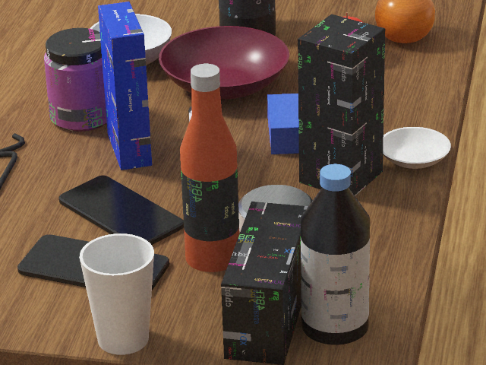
### What's the distance to the jar at (75,79) from the camera position? Measure in feet. Roughly is fine. Answer in JSON.
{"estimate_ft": 7}

### Please estimate how far the bottle at (335,261) lies from the bowl at (231,52). Measure in feet. Roughly is fine. Answer in JSON.
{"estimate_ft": 2}

### Looking at this photo, what's the depth of point (309,147)? Measure in feet. Roughly is fine. Answer in JSON.
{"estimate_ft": 7}

### Looking at this photo, what's the depth of the bowl at (231,52)? Measure in feet. Roughly is fine. Answer in JSON.
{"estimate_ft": 8}

